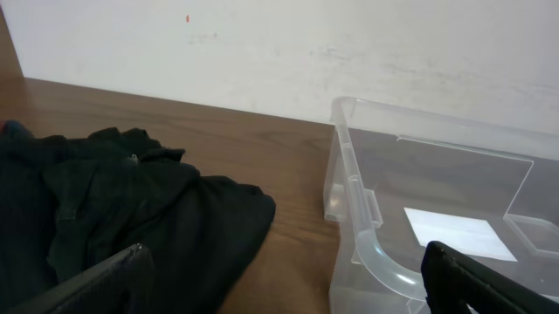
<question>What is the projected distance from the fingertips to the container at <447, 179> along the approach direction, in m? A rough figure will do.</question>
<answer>0.28 metres</answer>
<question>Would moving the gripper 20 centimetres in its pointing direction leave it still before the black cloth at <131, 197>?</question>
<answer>No</answer>
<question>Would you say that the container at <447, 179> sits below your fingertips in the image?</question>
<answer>No</answer>
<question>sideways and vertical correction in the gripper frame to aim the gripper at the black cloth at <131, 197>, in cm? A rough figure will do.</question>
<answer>Left by 13 centimetres / down by 7 centimetres</answer>
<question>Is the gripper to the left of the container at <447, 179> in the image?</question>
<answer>Yes</answer>
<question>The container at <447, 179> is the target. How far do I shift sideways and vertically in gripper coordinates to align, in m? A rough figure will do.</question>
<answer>Right by 0.24 metres / down by 0.13 metres</answer>
